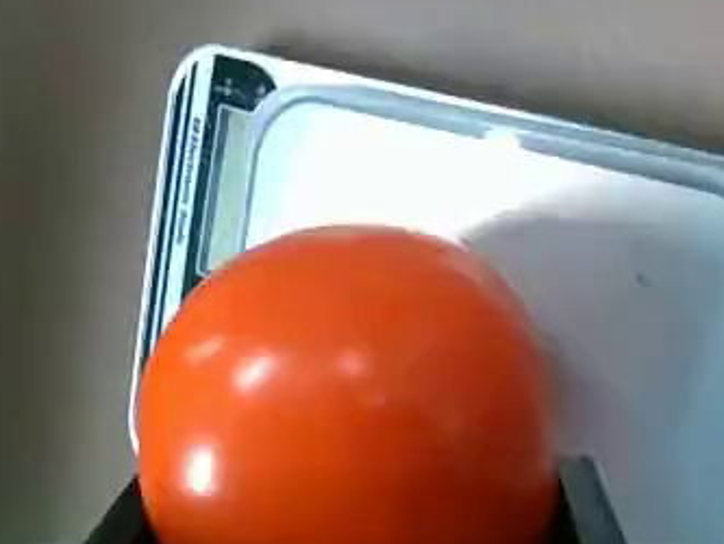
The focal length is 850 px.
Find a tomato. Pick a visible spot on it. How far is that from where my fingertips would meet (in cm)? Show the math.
Where the fingertips would meet: pixel (376, 481), depth ≈ 15.6 cm
Tomato: pixel (348, 460), depth ≈ 11.3 cm
Ahead = object depth − fingertip depth = 11.3 − 15.6 = -4.3 cm
Right of the fingertips ≈ -0.1 cm
Down from the fingertips ≈ -1.8 cm
Total distance = √(ahead² + right² + down²) = √((-4.3)² + (-0.1)² + (-1.8)²) = 4.7 cm
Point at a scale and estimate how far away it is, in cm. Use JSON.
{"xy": [688, 281], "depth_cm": 17.4}
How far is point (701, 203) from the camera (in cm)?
17.1
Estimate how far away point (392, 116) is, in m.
0.204
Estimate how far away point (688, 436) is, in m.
0.177
